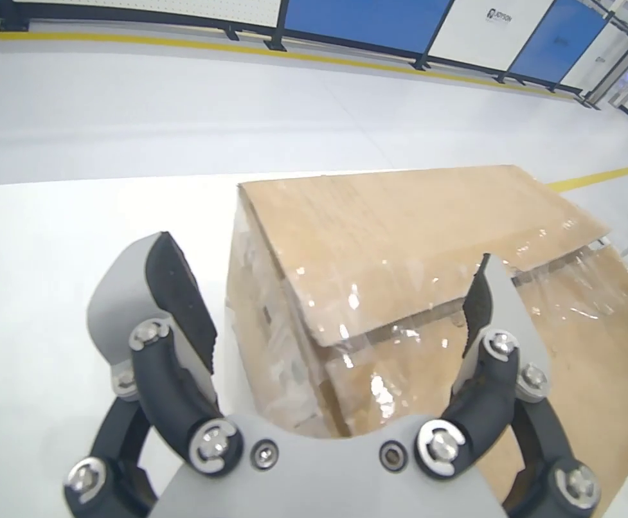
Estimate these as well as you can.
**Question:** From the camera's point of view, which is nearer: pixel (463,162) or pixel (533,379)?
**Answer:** Pixel (533,379)

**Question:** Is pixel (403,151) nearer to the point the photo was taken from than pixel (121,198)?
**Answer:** No

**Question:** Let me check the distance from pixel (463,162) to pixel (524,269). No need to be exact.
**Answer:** 202 cm

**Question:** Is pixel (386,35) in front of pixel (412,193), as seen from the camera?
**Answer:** No

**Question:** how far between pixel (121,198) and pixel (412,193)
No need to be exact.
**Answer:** 32 cm

